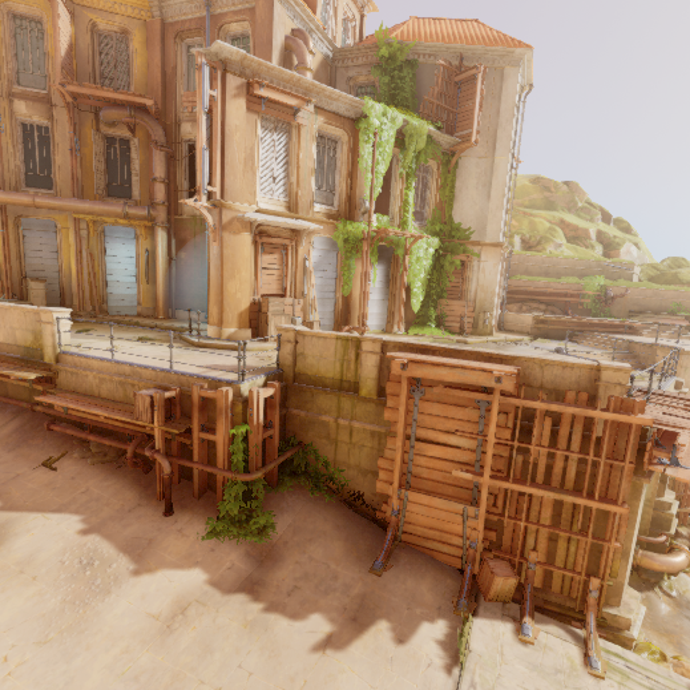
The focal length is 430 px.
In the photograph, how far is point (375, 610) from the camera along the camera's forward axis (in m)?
8.04

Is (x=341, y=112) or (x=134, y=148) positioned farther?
(x=134, y=148)

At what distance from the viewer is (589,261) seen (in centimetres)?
2615

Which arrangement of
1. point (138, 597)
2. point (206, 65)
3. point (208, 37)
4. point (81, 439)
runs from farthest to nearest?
point (208, 37) → point (206, 65) → point (81, 439) → point (138, 597)

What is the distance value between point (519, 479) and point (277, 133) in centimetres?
1372

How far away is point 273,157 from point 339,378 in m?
9.27

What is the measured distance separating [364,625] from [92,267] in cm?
1826

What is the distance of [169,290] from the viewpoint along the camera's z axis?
1994 cm

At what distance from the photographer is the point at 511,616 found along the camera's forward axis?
27.7 feet

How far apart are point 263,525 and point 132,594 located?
2.76 m

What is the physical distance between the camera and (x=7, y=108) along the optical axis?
703 inches

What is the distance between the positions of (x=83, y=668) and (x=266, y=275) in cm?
1193

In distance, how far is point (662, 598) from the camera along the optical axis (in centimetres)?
1236

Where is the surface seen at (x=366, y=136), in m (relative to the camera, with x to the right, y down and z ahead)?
(0.88, -8.09, 16.71)

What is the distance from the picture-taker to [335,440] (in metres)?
11.0

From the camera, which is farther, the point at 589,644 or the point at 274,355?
the point at 274,355

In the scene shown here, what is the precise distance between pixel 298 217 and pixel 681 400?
13.1m

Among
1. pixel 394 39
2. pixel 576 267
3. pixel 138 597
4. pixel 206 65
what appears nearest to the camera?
pixel 138 597

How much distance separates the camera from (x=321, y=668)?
6870 millimetres

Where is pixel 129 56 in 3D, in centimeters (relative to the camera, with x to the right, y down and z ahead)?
(-899, -1212, 1878)

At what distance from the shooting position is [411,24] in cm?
2063

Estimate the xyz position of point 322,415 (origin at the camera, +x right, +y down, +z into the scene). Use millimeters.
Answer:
(-552, 1823, 10958)

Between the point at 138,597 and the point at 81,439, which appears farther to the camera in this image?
the point at 81,439
